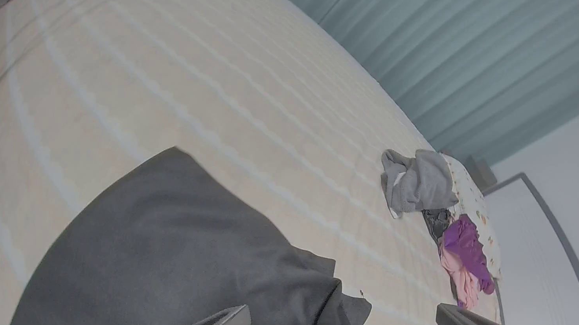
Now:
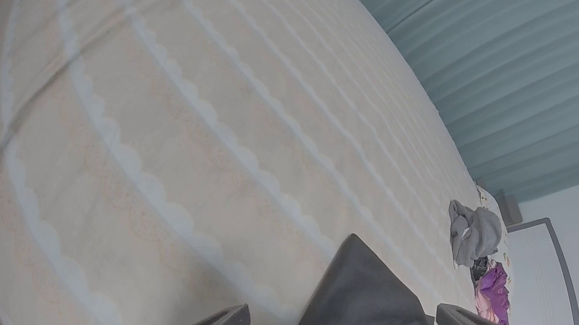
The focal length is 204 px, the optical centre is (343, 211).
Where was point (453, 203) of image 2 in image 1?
[387, 152]
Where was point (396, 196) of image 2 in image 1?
[270, 128]
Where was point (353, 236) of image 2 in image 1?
[174, 149]
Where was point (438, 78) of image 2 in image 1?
[379, 54]
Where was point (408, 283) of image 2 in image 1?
[282, 215]
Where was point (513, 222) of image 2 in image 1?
[488, 185]
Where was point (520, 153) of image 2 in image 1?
[479, 114]
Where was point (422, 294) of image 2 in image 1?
[315, 233]
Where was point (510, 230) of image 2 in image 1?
[485, 192]
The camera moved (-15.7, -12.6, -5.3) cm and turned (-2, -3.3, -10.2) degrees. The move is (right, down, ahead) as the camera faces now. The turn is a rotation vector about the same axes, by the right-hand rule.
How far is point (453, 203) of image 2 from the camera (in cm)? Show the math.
In image 1: (387, 152)
Lens distortion: too large to triangulate
Depth ~ 57.2 cm
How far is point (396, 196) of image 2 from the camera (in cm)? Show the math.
In image 1: (270, 128)
Lens distortion: too large to triangulate
Depth ~ 33.6 cm
